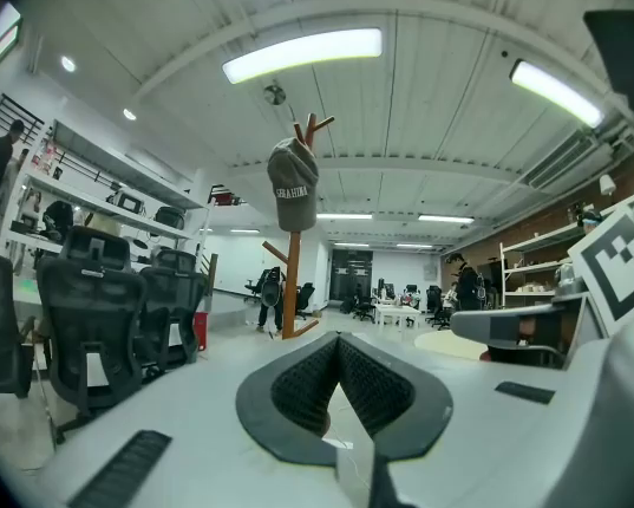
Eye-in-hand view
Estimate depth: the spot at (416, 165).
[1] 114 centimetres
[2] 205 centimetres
[2]
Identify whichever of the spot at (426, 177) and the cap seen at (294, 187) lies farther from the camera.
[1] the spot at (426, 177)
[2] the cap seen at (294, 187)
[1]
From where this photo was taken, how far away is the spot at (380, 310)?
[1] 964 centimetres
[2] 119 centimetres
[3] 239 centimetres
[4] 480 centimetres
[3]
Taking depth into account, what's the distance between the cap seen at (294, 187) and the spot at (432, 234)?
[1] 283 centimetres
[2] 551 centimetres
[2]
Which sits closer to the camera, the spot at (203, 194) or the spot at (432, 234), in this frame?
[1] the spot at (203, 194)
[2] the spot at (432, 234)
[1]
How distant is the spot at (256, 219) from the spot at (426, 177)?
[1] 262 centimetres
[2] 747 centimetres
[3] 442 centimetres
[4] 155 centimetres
[3]
